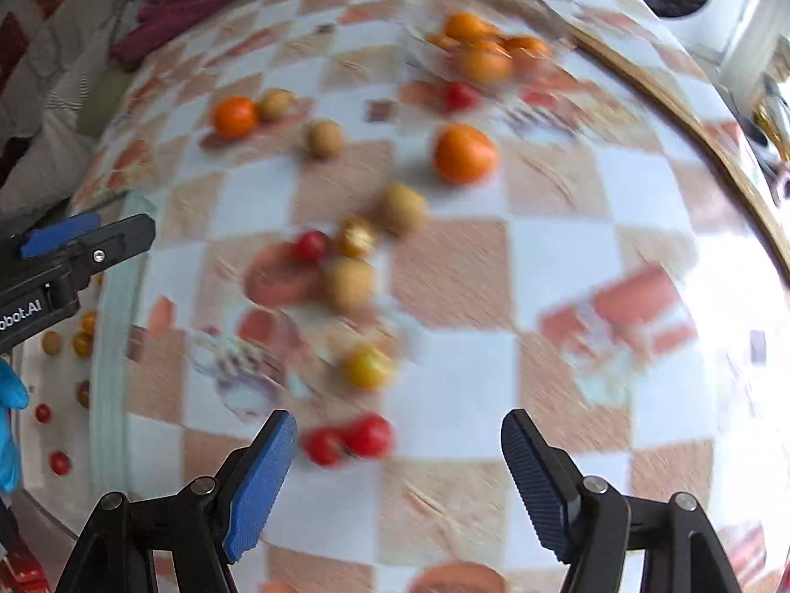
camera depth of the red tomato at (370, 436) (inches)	5.9
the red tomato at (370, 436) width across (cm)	2.2
